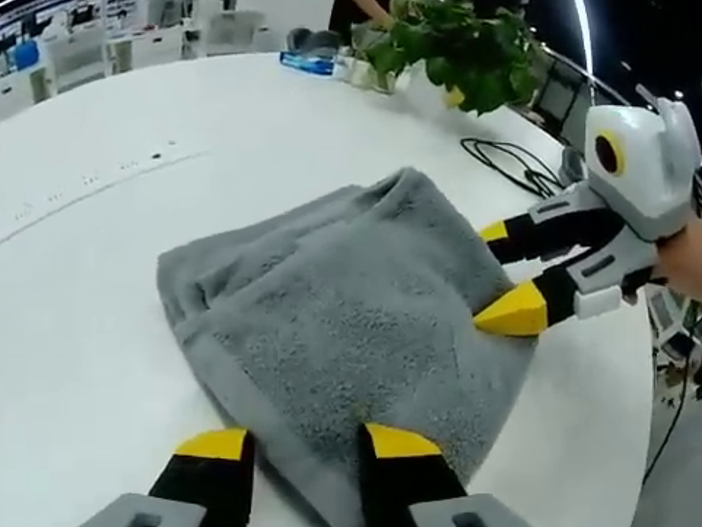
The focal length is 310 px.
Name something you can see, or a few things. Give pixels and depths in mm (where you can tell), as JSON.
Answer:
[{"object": "black cable", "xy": [511, 159]}, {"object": "white table", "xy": [24, 313]}, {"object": "potted plant", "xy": [464, 50], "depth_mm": 430}, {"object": "grey towel", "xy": [337, 305], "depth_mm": 146}]

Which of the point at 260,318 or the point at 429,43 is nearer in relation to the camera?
the point at 260,318

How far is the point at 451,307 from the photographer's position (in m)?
0.17

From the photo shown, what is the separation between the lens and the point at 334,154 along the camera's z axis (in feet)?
1.12

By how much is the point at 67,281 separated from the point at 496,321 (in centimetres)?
28.2

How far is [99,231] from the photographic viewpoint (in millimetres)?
182

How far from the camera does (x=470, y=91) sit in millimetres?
461

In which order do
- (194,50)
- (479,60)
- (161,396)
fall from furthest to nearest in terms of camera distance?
(194,50)
(479,60)
(161,396)

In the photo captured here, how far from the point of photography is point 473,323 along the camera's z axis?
170 millimetres

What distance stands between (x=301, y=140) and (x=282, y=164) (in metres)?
0.07

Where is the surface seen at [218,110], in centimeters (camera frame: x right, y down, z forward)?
(-18.5, -22.7, 38.1)

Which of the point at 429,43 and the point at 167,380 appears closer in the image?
the point at 167,380

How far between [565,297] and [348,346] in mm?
130

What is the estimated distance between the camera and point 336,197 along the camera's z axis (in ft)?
0.69

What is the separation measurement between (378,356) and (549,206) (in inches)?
7.10

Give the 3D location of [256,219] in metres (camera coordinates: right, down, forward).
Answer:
(-0.073, -0.035, 0.230)

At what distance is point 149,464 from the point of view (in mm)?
98

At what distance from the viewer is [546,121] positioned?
4.85 meters
